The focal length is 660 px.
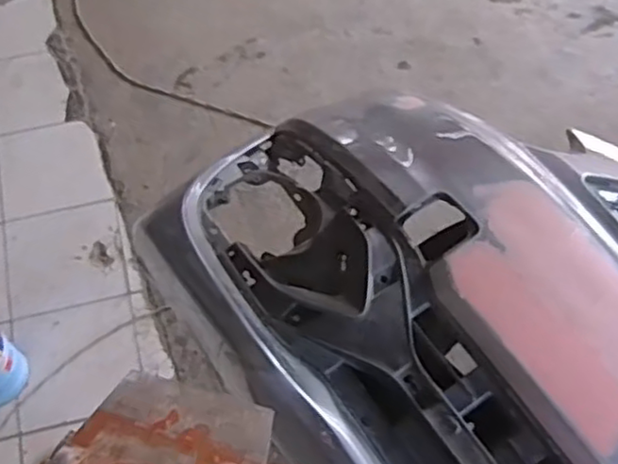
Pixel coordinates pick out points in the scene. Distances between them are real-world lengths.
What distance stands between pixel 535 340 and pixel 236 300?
0.304 m

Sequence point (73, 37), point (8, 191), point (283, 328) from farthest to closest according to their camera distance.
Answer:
point (73, 37), point (8, 191), point (283, 328)

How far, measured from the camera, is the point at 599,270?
0.690 m

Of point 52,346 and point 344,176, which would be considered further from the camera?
point 52,346

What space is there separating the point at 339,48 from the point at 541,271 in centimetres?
164.6

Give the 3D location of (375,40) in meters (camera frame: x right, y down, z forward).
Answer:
(0.215, -0.616, 2.248)

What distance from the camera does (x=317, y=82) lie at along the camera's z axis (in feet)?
7.059

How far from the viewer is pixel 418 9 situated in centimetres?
231.5

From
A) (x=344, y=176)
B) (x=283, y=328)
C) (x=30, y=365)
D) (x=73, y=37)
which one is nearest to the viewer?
(x=283, y=328)

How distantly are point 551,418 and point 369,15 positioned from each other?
1.915 m

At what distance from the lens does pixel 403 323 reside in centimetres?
68.3

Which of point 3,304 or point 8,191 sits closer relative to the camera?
point 3,304

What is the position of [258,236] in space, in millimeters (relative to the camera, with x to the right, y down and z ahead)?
(-135, 16, 1776)

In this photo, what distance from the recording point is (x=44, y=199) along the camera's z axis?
1.888 m

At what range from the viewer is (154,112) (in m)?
2.066

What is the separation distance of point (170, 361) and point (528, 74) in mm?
1454

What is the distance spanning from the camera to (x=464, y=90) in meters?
2.180

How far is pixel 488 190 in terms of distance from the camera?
0.753 m

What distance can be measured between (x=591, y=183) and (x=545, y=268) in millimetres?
180

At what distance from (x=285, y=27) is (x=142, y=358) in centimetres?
123.6

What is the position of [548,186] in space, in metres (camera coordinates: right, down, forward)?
(0.273, -0.050, 0.772)

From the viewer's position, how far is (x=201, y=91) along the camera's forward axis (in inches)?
83.43

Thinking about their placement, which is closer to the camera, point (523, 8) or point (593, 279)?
point (593, 279)
